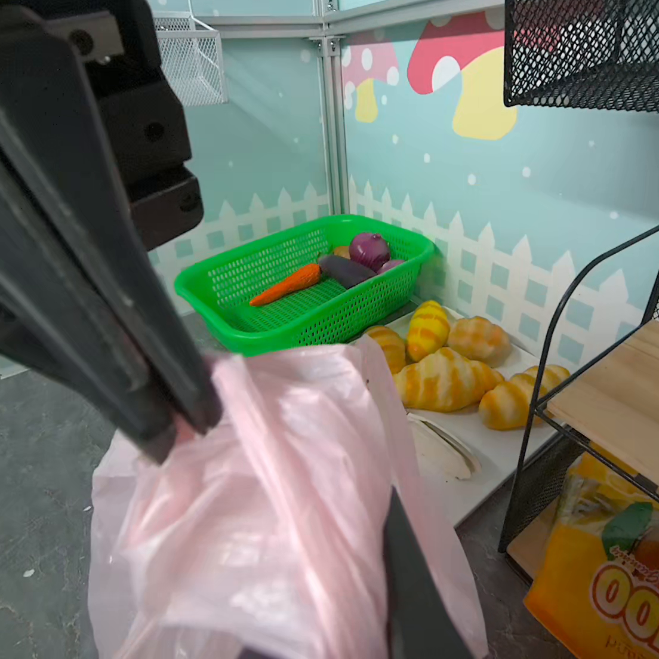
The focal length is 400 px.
How far off are the gripper fingertips from the green basket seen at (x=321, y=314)?
Looks like 0.425 m.

